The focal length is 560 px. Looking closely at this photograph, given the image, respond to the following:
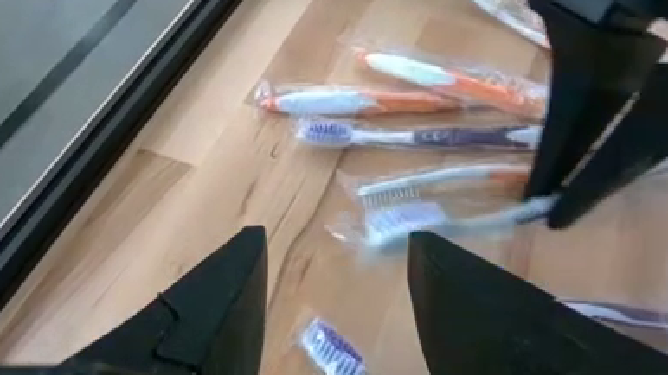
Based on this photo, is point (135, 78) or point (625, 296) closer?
point (625, 296)

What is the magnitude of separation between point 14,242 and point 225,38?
19.6 centimetres

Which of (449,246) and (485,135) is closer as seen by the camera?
(449,246)

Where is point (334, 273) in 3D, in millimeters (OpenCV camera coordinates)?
(0, 42, 280)

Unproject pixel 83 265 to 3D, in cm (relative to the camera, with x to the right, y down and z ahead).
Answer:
(-13.5, 4.2, 29.4)

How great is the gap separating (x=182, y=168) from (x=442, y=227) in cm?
15.2

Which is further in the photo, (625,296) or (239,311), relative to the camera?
(625,296)

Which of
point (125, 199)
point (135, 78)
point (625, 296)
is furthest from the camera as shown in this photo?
point (135, 78)

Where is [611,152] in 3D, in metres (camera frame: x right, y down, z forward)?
(0.089, -0.012, 0.188)

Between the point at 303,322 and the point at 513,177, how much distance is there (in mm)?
132

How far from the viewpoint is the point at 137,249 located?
0.30 metres

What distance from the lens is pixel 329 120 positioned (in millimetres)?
326

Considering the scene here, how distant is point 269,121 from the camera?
0.34 metres

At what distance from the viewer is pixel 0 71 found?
172.0 centimetres

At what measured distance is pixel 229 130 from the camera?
0.34 meters

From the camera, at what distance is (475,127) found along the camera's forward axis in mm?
320

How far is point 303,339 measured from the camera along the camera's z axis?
25.2 centimetres

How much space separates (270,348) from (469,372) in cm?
19.1

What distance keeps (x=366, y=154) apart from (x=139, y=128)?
0.14 m

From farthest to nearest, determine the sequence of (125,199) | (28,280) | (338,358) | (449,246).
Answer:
(125,199)
(28,280)
(338,358)
(449,246)

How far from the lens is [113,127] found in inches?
13.00

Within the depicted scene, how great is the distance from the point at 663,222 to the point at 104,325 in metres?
0.28

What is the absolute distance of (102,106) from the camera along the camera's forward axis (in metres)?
0.34
